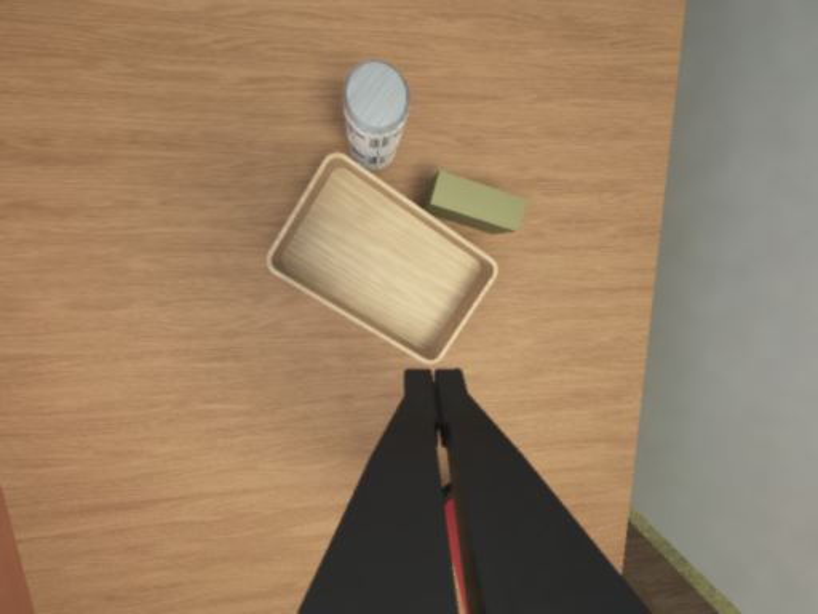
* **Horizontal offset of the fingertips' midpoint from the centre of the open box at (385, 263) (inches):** 1.1
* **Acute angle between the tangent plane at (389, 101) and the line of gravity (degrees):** 90
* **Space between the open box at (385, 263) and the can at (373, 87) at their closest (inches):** 0.3
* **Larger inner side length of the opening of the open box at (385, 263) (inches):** 8.4
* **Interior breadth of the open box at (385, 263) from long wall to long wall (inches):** 5.2
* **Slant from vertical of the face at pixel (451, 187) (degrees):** 90
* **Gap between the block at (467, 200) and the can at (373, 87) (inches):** 1.9
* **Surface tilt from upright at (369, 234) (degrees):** 90
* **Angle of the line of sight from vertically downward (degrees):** 12
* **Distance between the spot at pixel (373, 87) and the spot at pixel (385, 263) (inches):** 7.5
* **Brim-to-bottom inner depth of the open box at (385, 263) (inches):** 1.8
